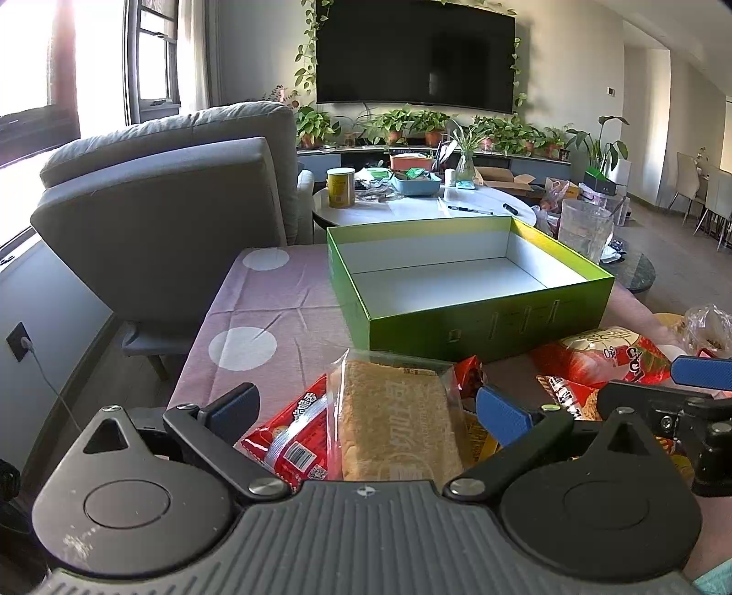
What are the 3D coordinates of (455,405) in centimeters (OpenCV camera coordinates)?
(6.1, 6.6, 22.4)

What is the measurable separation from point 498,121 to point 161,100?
2486 mm

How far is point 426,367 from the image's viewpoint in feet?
0.78

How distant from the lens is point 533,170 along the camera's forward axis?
96.47 inches

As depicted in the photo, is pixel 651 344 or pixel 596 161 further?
pixel 596 161

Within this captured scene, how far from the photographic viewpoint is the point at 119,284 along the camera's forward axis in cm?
66.9

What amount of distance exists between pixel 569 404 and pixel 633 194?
4659 millimetres

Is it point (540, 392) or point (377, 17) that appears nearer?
point (540, 392)

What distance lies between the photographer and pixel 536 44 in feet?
6.67

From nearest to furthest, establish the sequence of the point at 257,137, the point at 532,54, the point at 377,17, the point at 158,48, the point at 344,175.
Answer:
the point at 257,137 < the point at 344,175 < the point at 158,48 < the point at 377,17 < the point at 532,54

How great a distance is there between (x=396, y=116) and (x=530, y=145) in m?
1.12

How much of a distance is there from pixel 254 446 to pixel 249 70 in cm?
270.2

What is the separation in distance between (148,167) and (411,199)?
858 millimetres

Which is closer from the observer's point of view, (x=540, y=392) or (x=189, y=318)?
(x=540, y=392)

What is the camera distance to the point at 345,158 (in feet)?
7.68

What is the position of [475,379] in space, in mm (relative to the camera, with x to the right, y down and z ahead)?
(81, 52, 242)

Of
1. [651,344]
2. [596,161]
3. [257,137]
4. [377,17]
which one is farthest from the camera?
[596,161]

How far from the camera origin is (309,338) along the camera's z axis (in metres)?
0.34

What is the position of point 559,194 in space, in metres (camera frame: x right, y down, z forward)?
(1.556, -0.917, 2.350)

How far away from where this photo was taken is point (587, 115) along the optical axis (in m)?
2.41

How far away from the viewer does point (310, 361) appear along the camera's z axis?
314 mm

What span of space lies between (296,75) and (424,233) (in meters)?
2.37

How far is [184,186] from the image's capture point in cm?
49.5
